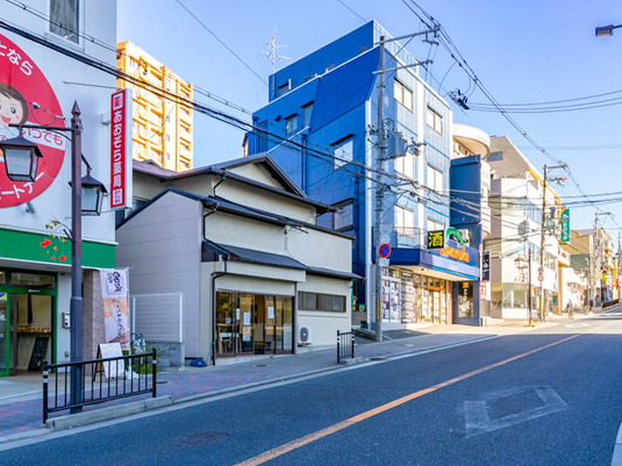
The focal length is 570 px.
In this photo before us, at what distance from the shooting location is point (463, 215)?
131 ft

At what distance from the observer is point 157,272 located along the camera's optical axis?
1843 cm

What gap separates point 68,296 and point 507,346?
15.1 m

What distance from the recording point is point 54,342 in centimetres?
1532

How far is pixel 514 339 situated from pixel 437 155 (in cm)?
1590

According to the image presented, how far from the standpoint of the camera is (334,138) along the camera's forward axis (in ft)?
109

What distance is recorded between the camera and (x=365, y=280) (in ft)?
96.6

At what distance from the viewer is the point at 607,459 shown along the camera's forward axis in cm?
663

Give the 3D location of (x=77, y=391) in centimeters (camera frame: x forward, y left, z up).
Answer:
(958, 391, -265)

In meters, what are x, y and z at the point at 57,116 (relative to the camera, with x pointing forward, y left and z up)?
(14.41, 6.38, 2.93)

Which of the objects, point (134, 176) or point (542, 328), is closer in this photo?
point (134, 176)

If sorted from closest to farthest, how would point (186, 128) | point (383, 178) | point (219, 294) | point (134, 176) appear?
1. point (219, 294)
2. point (134, 176)
3. point (383, 178)
4. point (186, 128)

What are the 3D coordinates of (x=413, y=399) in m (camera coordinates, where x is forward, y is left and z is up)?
(10.44, -1.88, -3.05)

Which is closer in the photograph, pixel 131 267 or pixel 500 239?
pixel 131 267

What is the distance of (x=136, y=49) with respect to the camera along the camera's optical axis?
6692cm

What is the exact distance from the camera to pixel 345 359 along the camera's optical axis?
17.2 metres

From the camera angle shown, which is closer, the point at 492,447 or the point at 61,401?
the point at 492,447

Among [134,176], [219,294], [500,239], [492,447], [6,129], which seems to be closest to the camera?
[492,447]

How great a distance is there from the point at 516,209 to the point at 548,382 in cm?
3788

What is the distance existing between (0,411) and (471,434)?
8.04 metres

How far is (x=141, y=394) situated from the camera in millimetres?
11103

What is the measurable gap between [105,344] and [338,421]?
7.94 meters

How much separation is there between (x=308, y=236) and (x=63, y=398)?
1376cm
